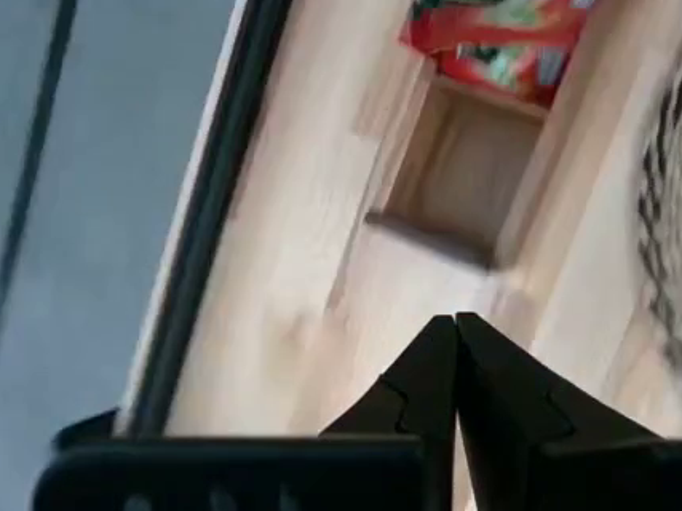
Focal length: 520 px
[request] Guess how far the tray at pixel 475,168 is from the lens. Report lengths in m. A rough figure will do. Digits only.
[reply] 0.30
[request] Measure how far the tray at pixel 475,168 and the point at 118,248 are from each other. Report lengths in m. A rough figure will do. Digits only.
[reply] 1.55
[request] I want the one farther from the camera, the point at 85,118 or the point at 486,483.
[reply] point at 85,118
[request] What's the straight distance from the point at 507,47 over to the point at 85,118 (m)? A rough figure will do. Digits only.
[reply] 1.74
